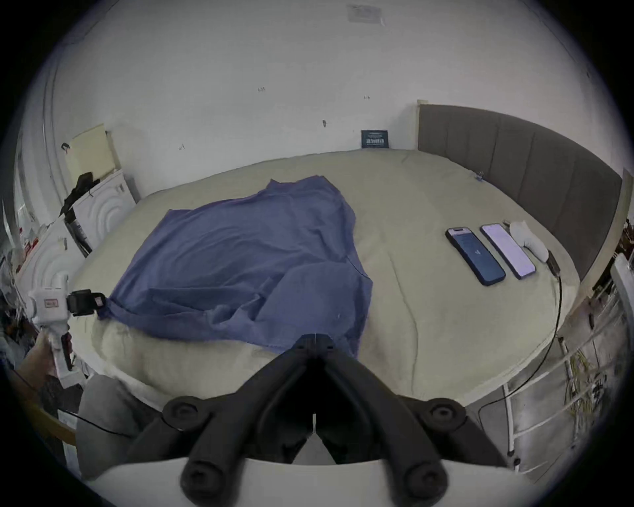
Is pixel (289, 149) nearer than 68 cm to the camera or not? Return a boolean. false
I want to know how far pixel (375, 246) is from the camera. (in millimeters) 332 mm
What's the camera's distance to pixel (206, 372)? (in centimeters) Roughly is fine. 19 cm
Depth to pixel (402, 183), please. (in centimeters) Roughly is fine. 52 cm
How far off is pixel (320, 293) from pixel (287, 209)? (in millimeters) 273 mm
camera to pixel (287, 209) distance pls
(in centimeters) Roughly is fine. 45 cm
